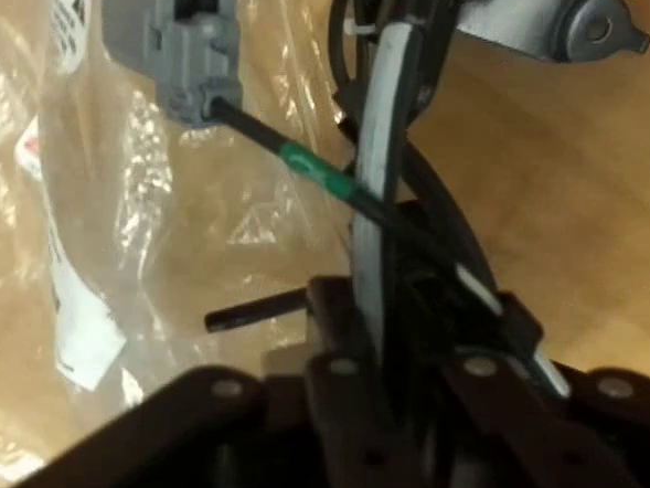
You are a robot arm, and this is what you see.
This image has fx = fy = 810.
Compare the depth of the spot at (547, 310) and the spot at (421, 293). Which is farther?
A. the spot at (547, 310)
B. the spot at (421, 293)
A
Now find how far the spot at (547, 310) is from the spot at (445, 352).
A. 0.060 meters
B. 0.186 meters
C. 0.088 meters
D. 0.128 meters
B
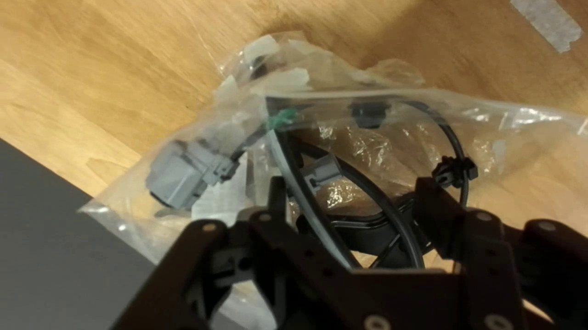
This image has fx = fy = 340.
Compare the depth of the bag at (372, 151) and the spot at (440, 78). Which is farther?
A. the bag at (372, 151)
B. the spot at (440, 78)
A
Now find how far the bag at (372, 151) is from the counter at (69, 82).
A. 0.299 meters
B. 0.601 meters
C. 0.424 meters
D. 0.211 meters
D
